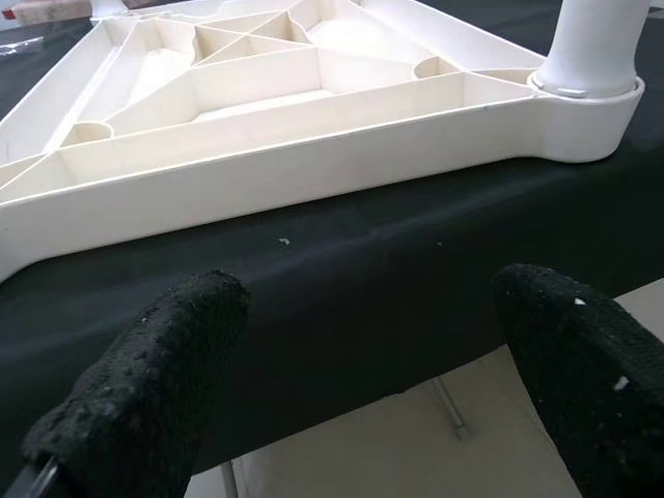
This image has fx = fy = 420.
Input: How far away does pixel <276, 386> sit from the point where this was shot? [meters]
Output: About 0.218 meters from the camera.
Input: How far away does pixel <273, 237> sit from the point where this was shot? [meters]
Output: About 0.216 meters from the camera.
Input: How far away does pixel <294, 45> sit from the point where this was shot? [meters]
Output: About 0.364 meters from the camera.
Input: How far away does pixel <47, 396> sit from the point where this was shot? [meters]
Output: About 0.185 meters from the camera.
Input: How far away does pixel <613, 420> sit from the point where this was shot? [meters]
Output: About 0.062 meters from the camera.
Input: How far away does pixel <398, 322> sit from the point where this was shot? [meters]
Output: About 0.225 meters from the camera.
